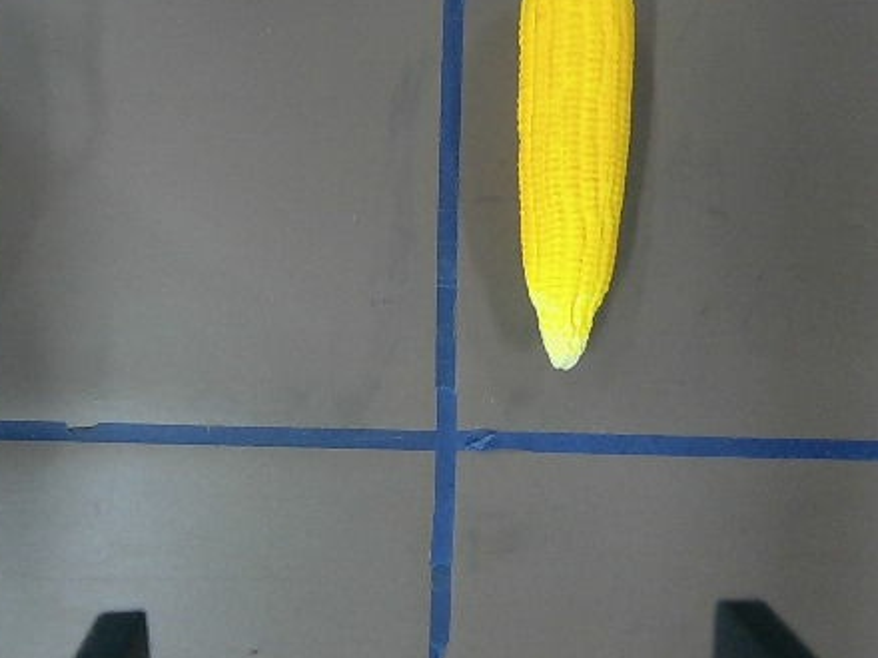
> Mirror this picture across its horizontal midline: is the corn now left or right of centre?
right
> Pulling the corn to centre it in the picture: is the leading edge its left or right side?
left
